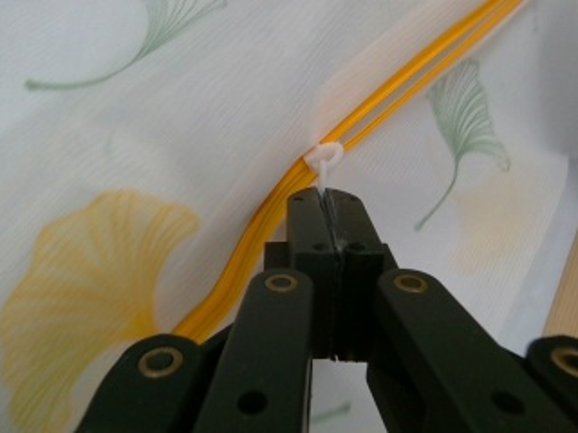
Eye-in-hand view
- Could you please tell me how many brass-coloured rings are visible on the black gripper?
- Four brass-coloured rings.
- How much is the distance from the spot at x=389, y=91 to point x=445, y=53, in centimetres? Round it.
- 3 cm.
- Identify the one closer to the camera: point x=261, y=266 or point x=445, y=53.
- Point x=261, y=266.
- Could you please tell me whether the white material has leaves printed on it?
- Yes, the white material has leaves printed on it.
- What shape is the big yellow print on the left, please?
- The big yellow print is shaped like an open fan.
